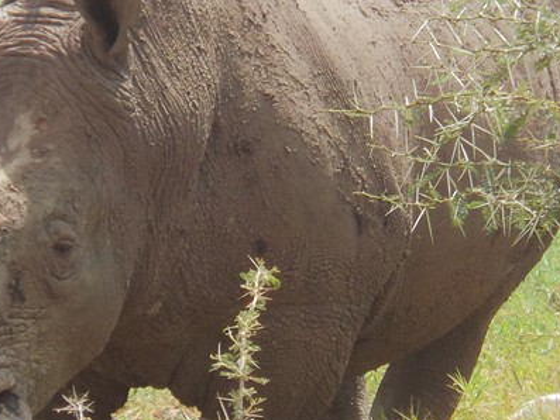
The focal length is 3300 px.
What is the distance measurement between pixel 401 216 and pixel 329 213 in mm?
656

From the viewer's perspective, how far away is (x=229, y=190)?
28.5 ft

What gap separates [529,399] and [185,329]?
218 centimetres

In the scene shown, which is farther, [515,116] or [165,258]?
[515,116]

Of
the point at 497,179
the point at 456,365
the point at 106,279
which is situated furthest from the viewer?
the point at 456,365

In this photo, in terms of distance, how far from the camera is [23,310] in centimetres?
759

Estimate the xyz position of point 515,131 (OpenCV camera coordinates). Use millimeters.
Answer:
(698, -232, 9780)

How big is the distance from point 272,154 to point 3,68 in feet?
3.22

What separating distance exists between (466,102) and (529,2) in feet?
5.16

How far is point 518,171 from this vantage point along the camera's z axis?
33.3 ft

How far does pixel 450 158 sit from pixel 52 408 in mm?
1763

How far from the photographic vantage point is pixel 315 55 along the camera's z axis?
937 centimetres

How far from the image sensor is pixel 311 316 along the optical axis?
30.1 ft

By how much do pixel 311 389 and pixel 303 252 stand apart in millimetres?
601

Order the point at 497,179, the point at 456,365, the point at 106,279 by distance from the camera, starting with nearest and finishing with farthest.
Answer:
1. the point at 106,279
2. the point at 497,179
3. the point at 456,365

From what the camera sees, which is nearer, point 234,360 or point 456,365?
point 234,360

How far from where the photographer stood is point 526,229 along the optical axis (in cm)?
1045

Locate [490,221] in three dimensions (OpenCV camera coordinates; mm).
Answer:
(602, 34, 9464)

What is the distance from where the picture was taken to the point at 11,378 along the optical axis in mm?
7466

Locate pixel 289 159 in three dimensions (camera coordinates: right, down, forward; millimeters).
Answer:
(26, -134, 8851)

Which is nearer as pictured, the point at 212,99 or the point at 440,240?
the point at 212,99

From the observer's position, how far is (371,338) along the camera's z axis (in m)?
10.3

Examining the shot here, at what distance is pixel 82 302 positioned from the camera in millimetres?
7937
